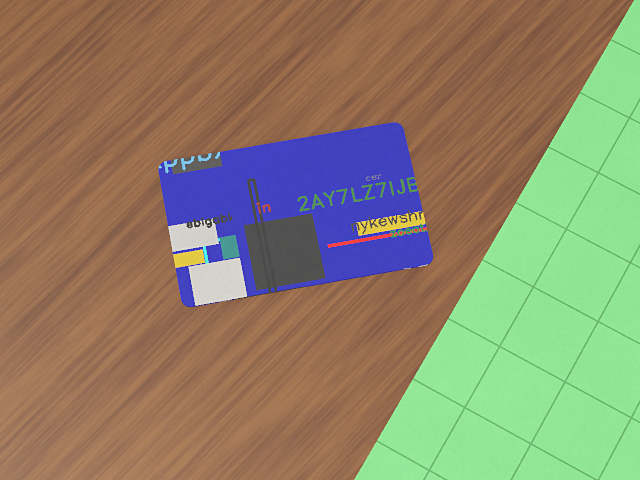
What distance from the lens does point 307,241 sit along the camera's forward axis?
23.52 inches

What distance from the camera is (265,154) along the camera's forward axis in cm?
60.9

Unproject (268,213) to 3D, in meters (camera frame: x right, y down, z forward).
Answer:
(-0.018, -0.009, 0.601)

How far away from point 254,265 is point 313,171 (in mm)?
40

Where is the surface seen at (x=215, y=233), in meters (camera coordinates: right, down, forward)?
(-0.035, -0.002, 0.598)

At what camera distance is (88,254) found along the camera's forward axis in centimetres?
59.5

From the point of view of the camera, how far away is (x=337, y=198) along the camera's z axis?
0.603 meters

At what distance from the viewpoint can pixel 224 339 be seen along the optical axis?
585 millimetres

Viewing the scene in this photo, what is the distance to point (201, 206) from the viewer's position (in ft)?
1.974

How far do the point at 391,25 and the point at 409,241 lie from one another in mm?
83

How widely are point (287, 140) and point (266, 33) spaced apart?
43 millimetres

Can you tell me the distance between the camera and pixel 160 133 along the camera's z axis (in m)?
0.613

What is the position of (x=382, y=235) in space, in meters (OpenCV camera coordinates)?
(0.021, -0.002, 0.599)

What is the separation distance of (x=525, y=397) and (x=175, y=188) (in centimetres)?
13.8

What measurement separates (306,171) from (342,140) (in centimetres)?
1.7

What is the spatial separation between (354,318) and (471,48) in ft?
0.361

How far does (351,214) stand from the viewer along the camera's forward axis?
1.973 feet

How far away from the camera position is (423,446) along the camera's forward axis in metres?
0.572
